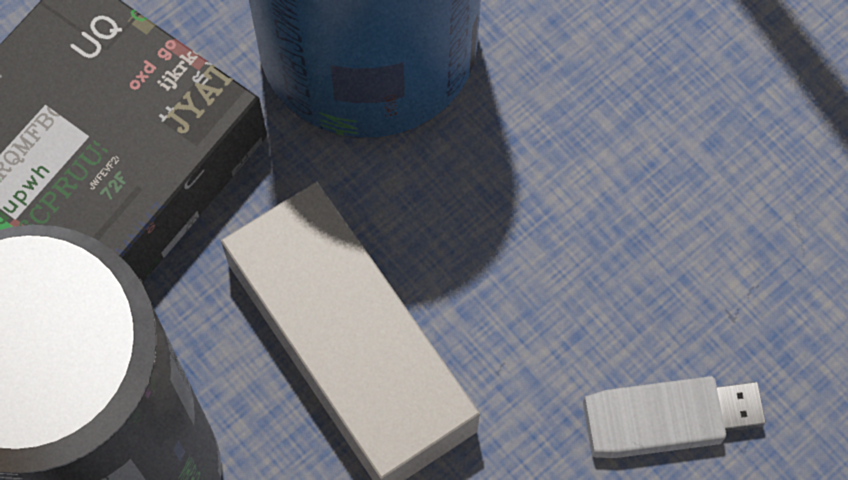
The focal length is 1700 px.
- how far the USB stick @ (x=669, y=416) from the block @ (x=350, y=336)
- 9.1 cm
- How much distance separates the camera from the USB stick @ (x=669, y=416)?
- 47.1 cm
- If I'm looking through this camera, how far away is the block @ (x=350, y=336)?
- 46.4 cm
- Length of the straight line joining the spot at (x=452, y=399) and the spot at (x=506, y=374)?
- 3.0 cm
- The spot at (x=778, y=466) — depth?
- 47.4 cm
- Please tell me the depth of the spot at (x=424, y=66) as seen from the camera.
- 46.7 cm
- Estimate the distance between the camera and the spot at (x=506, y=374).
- 48.3 cm
